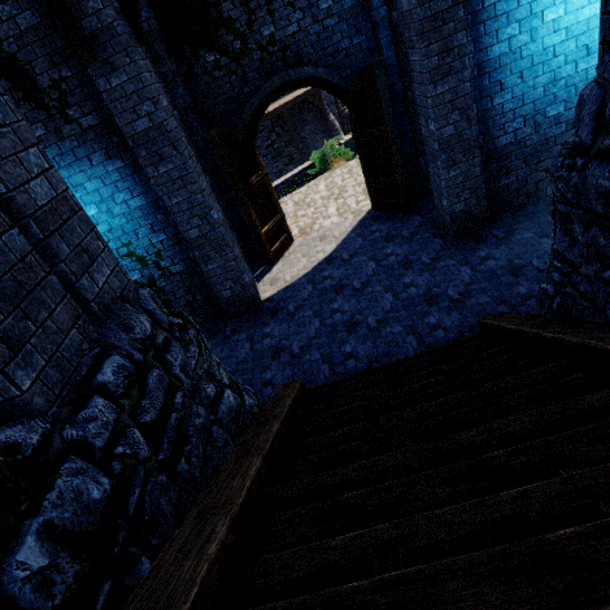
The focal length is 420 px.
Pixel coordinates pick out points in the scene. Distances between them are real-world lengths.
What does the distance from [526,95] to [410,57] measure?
2.26m

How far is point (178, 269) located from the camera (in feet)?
30.1

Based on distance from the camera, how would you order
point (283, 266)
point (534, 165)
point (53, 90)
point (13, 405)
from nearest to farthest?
point (13, 405) → point (53, 90) → point (534, 165) → point (283, 266)

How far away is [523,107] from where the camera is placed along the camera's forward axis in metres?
8.19

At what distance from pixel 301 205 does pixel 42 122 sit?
844cm

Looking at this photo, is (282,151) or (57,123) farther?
(282,151)

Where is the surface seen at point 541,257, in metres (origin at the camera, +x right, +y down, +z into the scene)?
(4.16, -0.80, 7.47)

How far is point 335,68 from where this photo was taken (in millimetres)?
10264

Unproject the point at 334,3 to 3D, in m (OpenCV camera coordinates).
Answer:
(0.63, -6.56, 9.66)

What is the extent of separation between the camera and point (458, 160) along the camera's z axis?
8.26 metres

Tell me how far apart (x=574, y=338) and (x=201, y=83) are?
9.82m

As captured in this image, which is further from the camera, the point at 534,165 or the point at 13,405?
the point at 534,165

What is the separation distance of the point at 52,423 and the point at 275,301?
7186 millimetres

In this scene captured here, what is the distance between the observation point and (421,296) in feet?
25.4

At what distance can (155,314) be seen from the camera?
3.91m

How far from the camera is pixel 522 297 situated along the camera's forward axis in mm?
6765

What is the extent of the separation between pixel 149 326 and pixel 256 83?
8.54m

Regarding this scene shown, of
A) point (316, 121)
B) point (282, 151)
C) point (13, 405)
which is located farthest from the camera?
point (316, 121)

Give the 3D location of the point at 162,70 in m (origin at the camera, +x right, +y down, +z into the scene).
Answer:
(-3.16, -5.14, 9.58)

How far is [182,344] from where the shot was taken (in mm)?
4040

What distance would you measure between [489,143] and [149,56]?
23.6ft

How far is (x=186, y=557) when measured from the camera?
1.99 metres

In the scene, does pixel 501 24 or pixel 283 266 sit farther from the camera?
pixel 283 266
